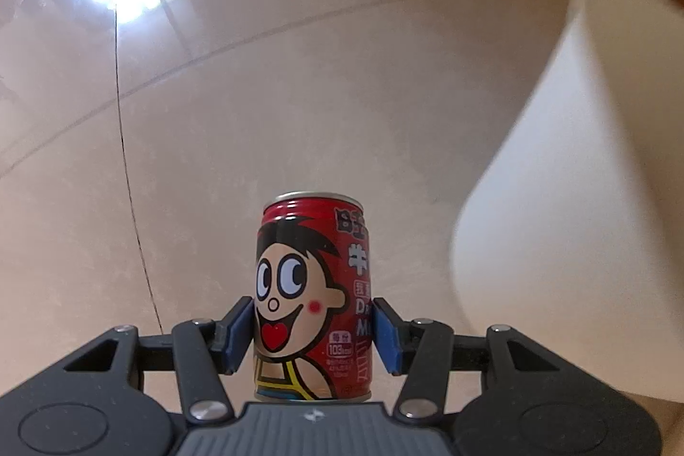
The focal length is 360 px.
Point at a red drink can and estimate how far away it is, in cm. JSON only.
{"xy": [313, 336], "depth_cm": 11.4}
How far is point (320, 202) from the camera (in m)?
0.128
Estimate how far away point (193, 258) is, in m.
0.339
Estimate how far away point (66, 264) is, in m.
0.350
